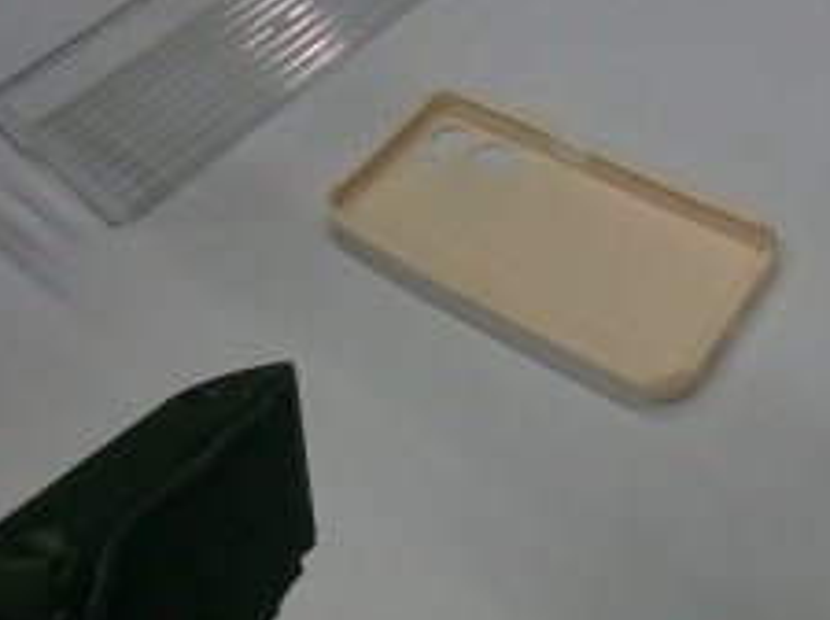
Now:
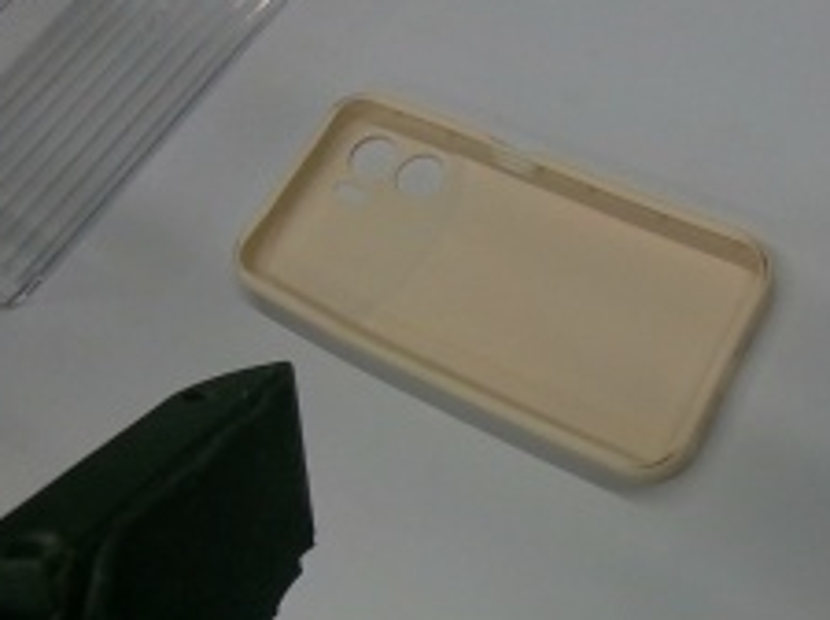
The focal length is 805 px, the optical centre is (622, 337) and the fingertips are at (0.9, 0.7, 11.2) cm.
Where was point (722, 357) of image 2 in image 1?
[730, 309]
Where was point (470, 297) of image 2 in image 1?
[521, 251]
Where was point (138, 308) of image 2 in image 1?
[233, 236]
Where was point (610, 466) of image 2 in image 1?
[626, 381]
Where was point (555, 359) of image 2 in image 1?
[587, 302]
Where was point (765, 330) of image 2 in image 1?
[770, 292]
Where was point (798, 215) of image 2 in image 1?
[803, 213]
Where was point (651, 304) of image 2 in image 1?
[673, 267]
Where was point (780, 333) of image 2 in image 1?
[783, 296]
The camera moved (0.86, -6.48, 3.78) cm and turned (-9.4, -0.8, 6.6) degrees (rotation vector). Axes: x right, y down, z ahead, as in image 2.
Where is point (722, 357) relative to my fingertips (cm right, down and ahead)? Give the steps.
Same point in image 1: (730, 309)
Lens distortion: small
Corrected for the turn = (730, 309) rotated by (9.4, 0.8, -6.6) degrees = (732, 162)
Shift in y = 162 - 357 = -195 px
Pixels from centre = 162 - 337 = -175 px
Depth = (focal length * move down - pixels from centre * move ahead) / shift = (805 * (-6.48) - (-175) * 3.78) / (-195) = (-5216.4 - (-661.5)) / (-195) = -4554.9 / (-195) = 23.4 cm
Right of the camera = (x - centre x) * depth / focal length = (722 - 622) * 23.4 / 805 = 2.9 cm
Down from the camera = (y - centre y) * depth / focal length = (357 - 337) * 23.4 / 805 = 0.6 cm
From the fingertips = (right, down, depth) - fingertips = (2.9, 0.6, 23.4) - (0.9, 0.7, 11.2) = (2.0, -0.1, 12.2) cm
Would the fingertips close on that exact spot? no
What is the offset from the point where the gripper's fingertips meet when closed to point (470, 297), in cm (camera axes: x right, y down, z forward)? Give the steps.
Same point in image 1: (521, 251)
Lens distortion: small
Corrected for the turn = (521, 251) rotated by (9.4, 0.8, -6.6) degrees = (512, 126)
Shift in y = 126 - 297 = -171 px
Pixels from centre = 126 - 337 = -211 px
Depth = (focal length * move down - pixels from centre * move ahead) / shift = (805 * (-6.48) - (-211) * 3.78) / (-171) = (-5216.4 - (-797.58)) / (-171) = -4418.82 / (-171) = 25.8 cm
Right of the camera = (x - centre x) * depth / focal length = (470 - 622) * 25.8 / 805 = -4.9 cm
Down from the camera = (y - centre y) * depth / focal length = (297 - 337) * 25.8 / 805 = -1.3 cm
From the fingertips = (right, down, depth) - fingertips = (-4.9, -1.3, 25.8) - (0.9, 0.7, 11.2) = (-5.8, -2.0, 14.6) cm
Would the fingertips close on that exact spot? no
